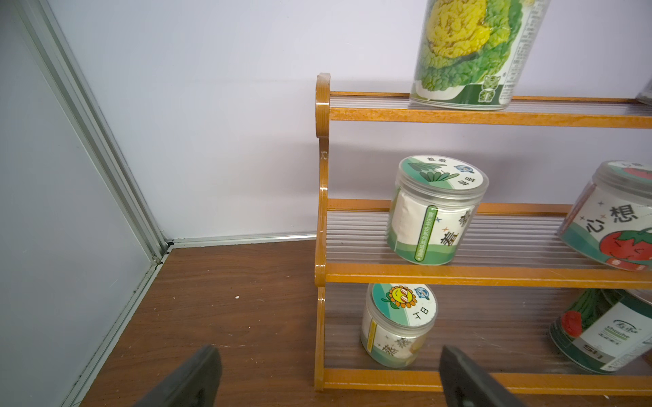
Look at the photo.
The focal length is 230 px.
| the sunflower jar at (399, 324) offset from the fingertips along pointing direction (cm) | 11.4 |
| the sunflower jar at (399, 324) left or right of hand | right |
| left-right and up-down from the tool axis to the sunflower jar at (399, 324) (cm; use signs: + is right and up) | [8.0, -11.9] |
